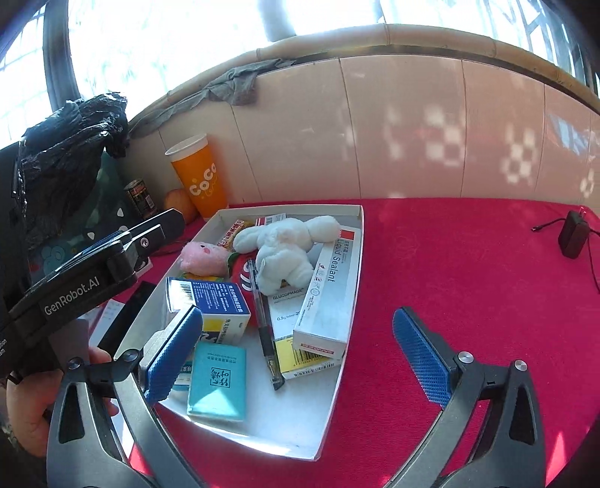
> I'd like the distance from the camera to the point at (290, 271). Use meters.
It's roughly 0.228 meters from the lens.
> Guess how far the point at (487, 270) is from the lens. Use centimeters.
It's about 21.9 centimeters away.
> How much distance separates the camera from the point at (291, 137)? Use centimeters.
Close to 36.4 centimeters.
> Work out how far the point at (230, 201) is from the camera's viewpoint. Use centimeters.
The camera is 48.6 centimeters from the point at (230, 201).
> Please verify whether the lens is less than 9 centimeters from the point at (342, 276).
no
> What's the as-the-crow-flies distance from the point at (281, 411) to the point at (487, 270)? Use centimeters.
roughly 28.7 centimeters
